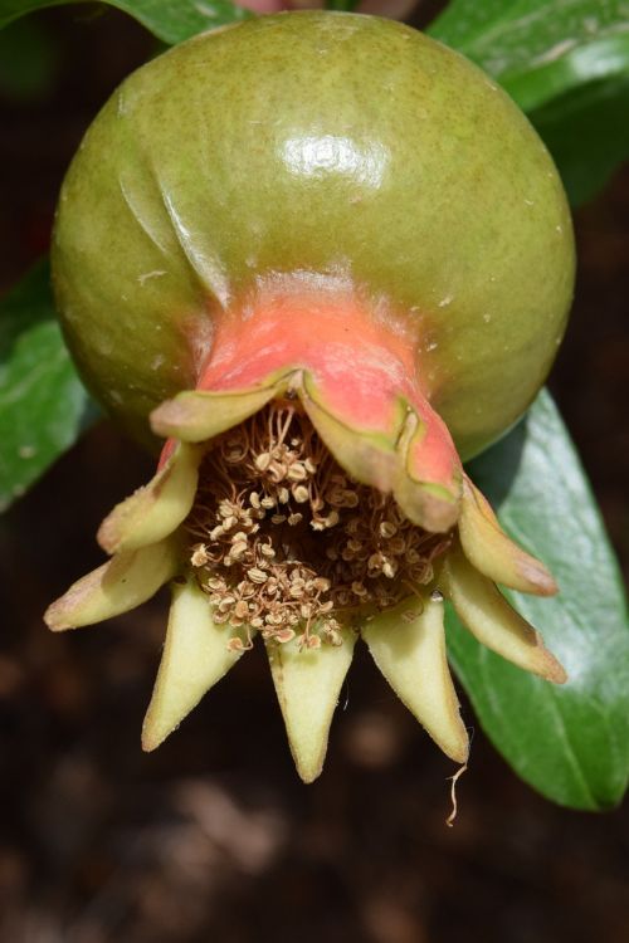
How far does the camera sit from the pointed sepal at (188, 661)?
By my estimate, the pointed sepal at (188, 661) is 0.189 meters from the camera.

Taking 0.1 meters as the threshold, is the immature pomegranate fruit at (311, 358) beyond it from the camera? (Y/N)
Y

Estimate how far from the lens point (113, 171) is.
Looking through the camera, point (113, 171) is about 0.187 meters away.

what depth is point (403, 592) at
The depth of point (403, 592) is 0.194 meters.

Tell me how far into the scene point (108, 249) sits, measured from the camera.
Measured from the camera, point (108, 249) is 0.187 meters away.

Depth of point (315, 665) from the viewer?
In camera coordinates, point (315, 665) has a depth of 0.193 meters.

